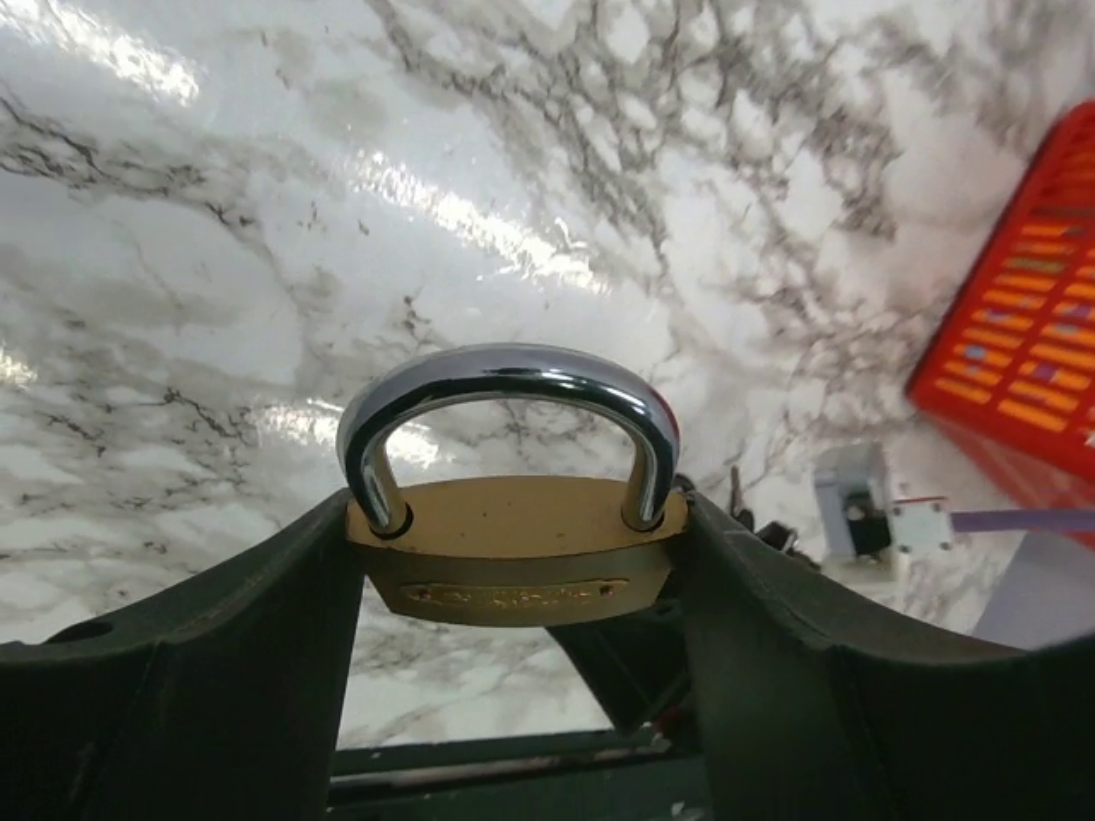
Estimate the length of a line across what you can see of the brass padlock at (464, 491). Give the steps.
True size: about 5.9 cm
Edges: (351, 504), (675, 467)
Size in pixels = sqrt((675 - 351)^2 + (504 - 467)^2) = 326 px
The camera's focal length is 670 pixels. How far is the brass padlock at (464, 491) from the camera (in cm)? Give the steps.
Distance from the camera = focal length * true size / size in pixels = 670 * 5.9 / 326 = 12.1 cm
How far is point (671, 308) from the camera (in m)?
0.35
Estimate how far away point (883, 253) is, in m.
0.44
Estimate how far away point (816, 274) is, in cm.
40.7
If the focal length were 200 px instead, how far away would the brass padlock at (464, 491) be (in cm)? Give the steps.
Distance from the camera = focal length * true size / size in pixels = 200 * 5.9 / 326 = 3.6 cm
